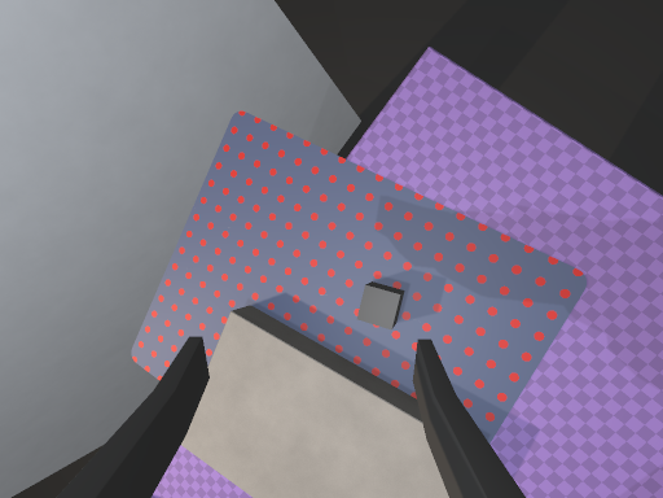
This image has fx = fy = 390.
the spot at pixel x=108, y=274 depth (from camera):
79 cm
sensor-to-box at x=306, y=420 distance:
36 cm
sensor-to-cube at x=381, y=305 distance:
34 cm
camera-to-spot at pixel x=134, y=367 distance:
118 cm
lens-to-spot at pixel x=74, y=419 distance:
110 cm
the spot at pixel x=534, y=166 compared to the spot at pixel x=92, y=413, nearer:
the spot at pixel x=534, y=166
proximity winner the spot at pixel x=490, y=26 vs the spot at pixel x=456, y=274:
the spot at pixel x=456, y=274
